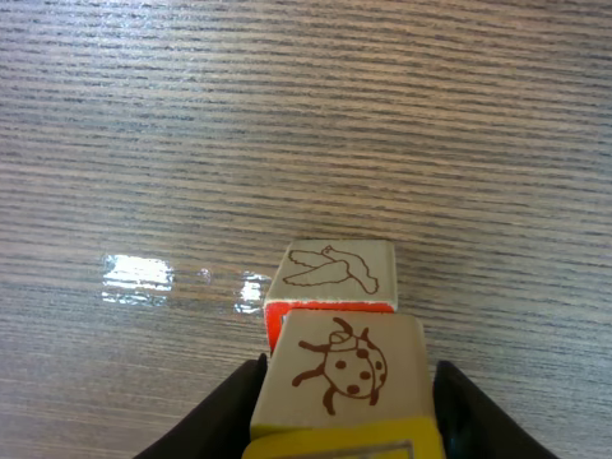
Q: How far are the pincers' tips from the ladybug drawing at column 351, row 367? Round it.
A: approximately 0.02m
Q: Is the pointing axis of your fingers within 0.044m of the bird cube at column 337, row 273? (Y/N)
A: Y
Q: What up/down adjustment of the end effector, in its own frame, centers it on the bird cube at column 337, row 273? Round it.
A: up 0.02m
